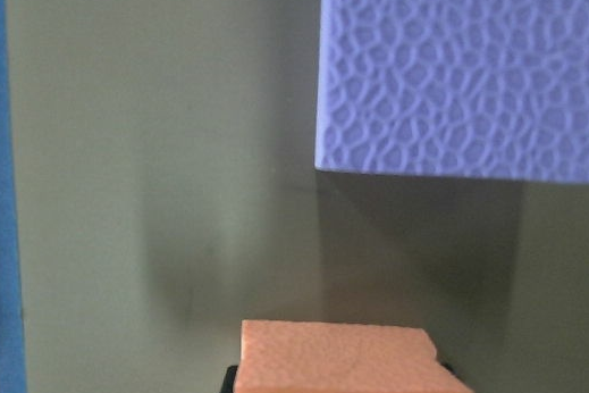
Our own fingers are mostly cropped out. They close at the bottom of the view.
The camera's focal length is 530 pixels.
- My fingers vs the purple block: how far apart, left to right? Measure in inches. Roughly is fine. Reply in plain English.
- Taken left-right from the claw, the purple block is located 1 inch to the right.
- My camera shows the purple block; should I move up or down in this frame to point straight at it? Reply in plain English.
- For pointing at the purple block, the required shift in the wrist image is up.
